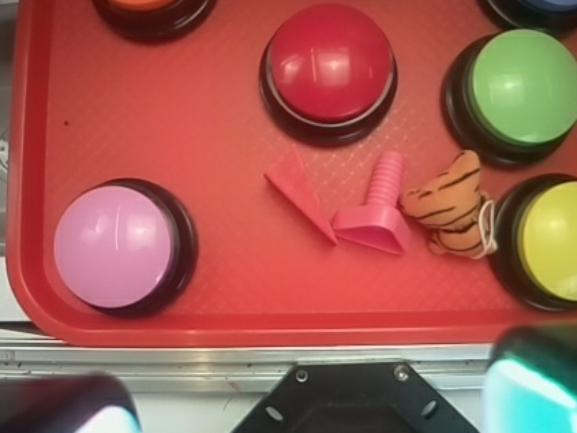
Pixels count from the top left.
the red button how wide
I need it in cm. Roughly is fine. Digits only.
8
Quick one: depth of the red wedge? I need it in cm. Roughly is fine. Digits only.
26
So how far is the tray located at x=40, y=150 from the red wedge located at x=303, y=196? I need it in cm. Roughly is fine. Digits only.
18
